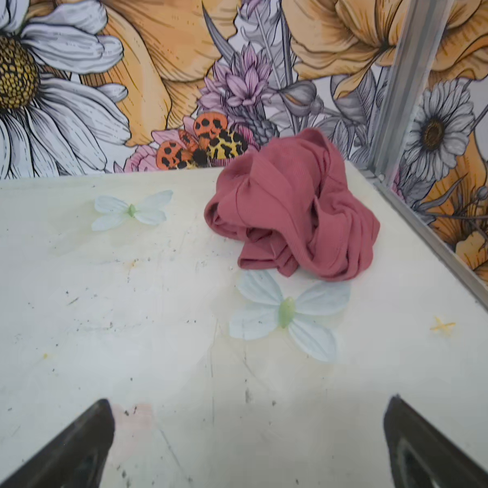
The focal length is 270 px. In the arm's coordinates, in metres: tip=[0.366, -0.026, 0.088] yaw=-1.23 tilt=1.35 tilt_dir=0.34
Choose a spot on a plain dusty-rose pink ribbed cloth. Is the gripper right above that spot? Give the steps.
Plain dusty-rose pink ribbed cloth: at (284, 205)
Spot straight below the gripper: (248, 485)
Offset right in the picture ≈ 0.031 m
Offset up in the picture ≈ 0.144 m
Picture right, in the arm's axes = (cos(yaw), sin(yaw)) = (cos(-1.23), sin(-1.23)) = (0.334, -0.942)
Picture up, in the arm's axes = (-sin(yaw), cos(yaw)) = (0.942, 0.334)
Move = offset right · picture right + offset up · picture up = 0.031 · (0.334, -0.942) + 0.144 · (0.942, 0.334) = (0.146, 0.019) m
New position = tip + move = (0.366, -0.026) + (0.146, 0.019) = (0.512, -0.007) m
Length of the move = √(0.146² + 0.019²) = 0.147 m
Lined up (within 0.02 m)? 0.147 ≥ 0.02, so no
